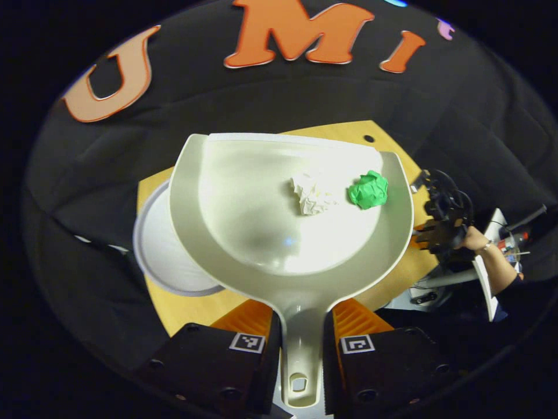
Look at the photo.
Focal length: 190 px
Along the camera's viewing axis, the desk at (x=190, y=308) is 39 centimetres out.
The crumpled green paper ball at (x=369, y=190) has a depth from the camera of 15 centimetres.
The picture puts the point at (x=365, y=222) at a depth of 16 centimetres.
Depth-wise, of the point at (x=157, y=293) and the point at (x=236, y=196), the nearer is the point at (x=236, y=196).
